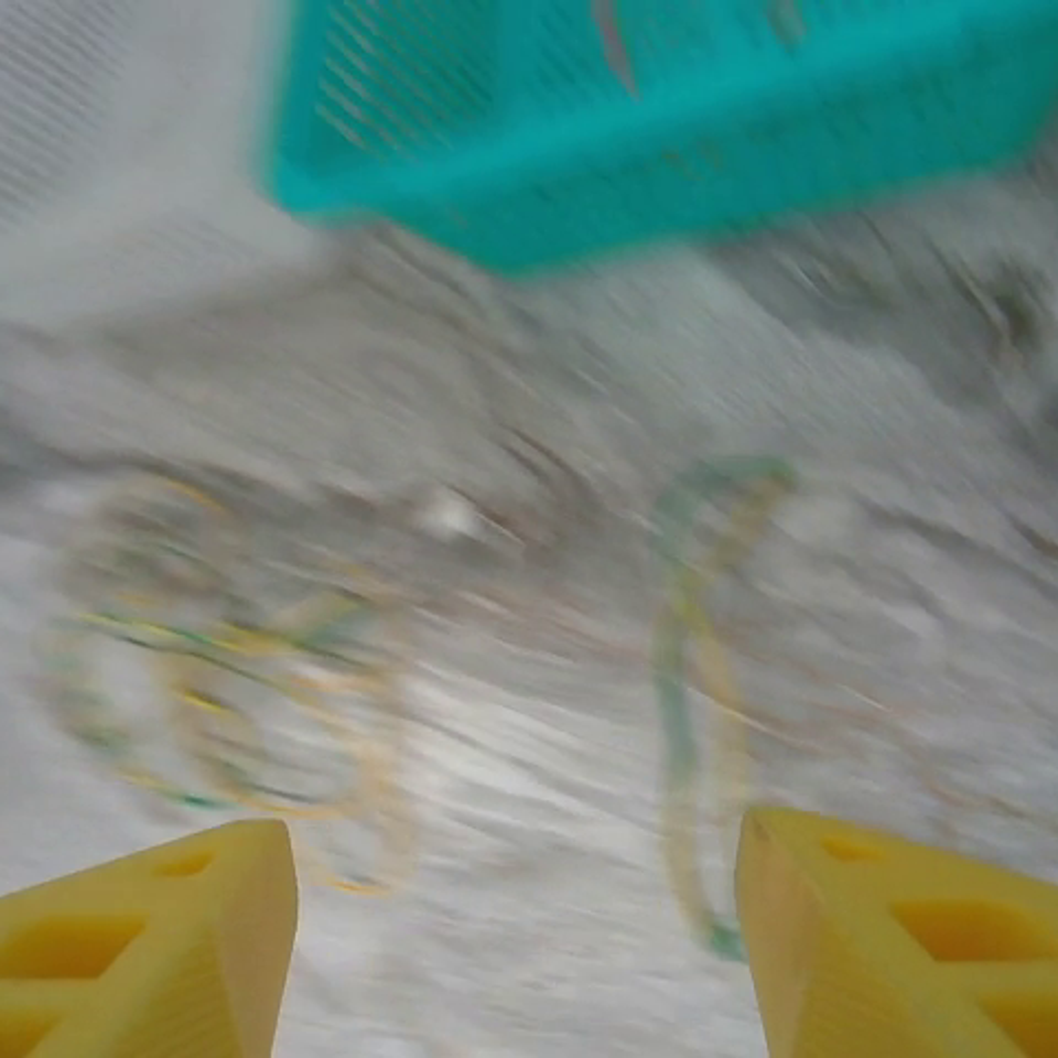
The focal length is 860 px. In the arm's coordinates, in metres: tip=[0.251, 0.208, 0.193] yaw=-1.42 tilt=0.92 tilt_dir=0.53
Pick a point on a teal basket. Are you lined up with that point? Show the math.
Teal basket: pixel (955, 89)
Where the gripper would land, going straight down: (799, 864)
Offset right in the image ≈ 0.079 m
Offset up in the image ≈ 0.186 m
Image right, in the arm's axes = (cos(yaw), sin(yaw)) = (cos(-1.42), sin(-1.42)) = (0.150, -0.989)
Image up, in the arm's axes = (-sin(yaw), cos(yaw)) = (0.989, 0.150)
Move = offset right × image right + offset up × image up = 0.079 × (0.150, -0.989) + 0.186 × (0.989, 0.150) = (0.196, -0.050) m
Target = tip + move = (0.251, 0.208) + (0.196, -0.050) = (0.447, 0.158) m
Length of the move = √(0.196² + (-0.050)²) = 0.202 m
Lined up (within 0.02 m)? 0.202 ≥ 0.02, so no
